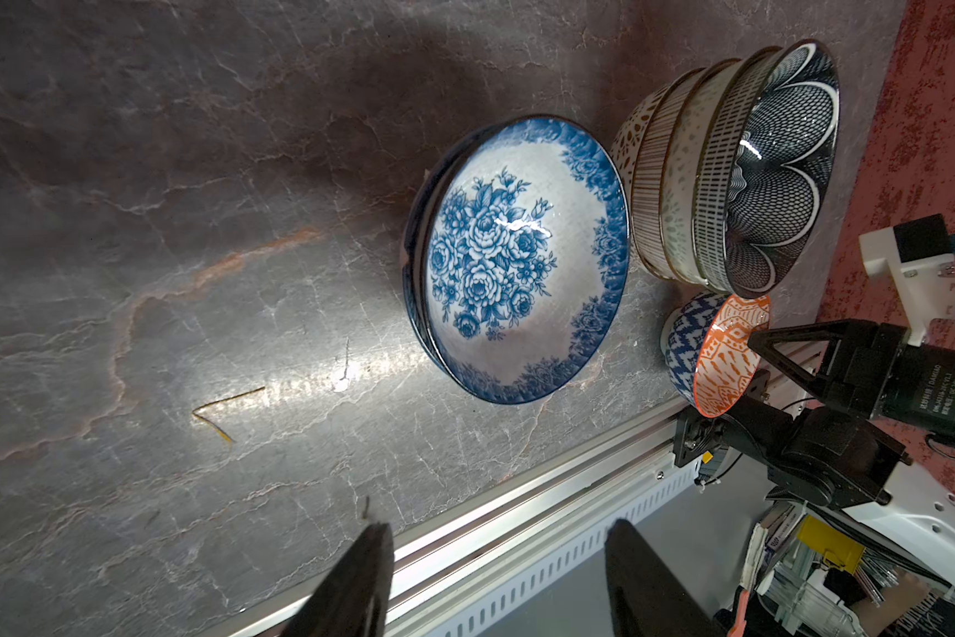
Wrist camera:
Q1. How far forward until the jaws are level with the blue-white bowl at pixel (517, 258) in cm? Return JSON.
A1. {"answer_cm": 14.3}

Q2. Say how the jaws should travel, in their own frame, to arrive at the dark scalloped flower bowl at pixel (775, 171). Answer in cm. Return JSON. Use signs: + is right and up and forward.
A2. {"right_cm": 17.2, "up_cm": 6.5, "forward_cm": 18.3}

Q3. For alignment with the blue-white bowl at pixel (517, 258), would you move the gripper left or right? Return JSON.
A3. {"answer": "right"}

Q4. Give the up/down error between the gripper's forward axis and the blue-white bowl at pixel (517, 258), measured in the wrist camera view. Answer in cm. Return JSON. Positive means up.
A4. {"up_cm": 2.6}

